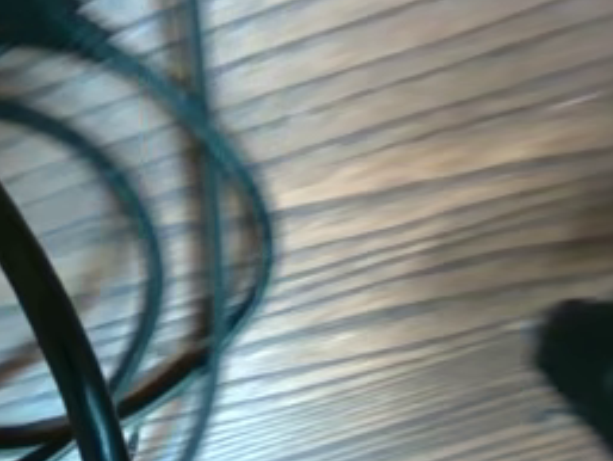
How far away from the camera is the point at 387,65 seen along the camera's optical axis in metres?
0.175

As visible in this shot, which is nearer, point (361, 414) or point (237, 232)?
point (237, 232)

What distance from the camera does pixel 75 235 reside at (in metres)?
0.159

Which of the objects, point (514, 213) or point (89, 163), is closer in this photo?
point (89, 163)

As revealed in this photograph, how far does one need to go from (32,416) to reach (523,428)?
134mm

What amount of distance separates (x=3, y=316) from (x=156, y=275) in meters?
0.035

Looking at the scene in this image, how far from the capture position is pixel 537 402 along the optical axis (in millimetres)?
224

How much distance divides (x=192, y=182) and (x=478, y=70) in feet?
0.222

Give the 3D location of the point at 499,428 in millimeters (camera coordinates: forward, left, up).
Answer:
(221, -51, -54)

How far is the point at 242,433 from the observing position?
191mm

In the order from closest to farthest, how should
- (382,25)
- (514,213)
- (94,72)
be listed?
(94,72), (382,25), (514,213)

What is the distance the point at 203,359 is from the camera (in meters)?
0.179

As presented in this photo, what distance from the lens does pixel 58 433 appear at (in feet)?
0.562

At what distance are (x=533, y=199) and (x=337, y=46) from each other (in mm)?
64

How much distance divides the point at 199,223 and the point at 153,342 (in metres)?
0.030

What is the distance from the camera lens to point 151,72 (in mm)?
153

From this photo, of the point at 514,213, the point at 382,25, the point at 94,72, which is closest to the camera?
the point at 94,72

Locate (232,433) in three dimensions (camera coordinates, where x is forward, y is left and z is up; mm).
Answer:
(190, 18, -50)

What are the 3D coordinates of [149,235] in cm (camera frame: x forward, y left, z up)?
(16.5, 3.4, -0.1)

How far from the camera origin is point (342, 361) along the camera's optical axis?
0.195 m

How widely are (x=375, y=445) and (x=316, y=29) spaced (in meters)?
0.107

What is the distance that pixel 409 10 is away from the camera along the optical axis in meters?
0.173
